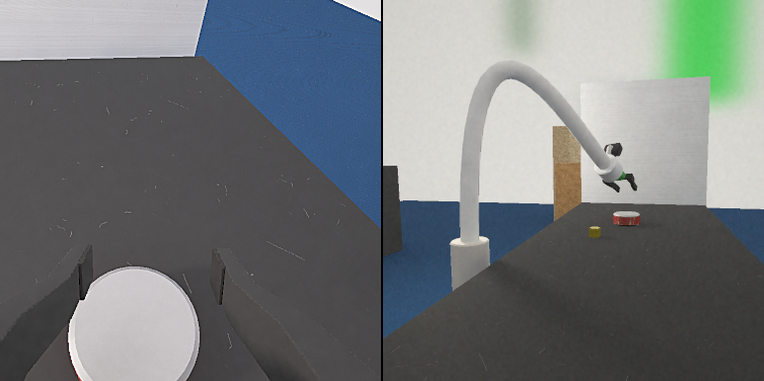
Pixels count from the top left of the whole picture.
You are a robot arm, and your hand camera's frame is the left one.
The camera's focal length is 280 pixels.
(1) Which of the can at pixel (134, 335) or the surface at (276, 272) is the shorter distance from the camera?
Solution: can at pixel (134, 335)
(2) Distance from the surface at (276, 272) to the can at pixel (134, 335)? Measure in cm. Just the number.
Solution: 15.3
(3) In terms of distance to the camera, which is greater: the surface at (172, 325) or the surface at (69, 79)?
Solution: surface at (69, 79)
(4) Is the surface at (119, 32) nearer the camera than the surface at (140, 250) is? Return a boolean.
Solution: False
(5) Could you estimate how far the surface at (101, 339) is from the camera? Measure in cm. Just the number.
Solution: 16.2
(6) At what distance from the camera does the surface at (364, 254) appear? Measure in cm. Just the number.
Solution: 31.3
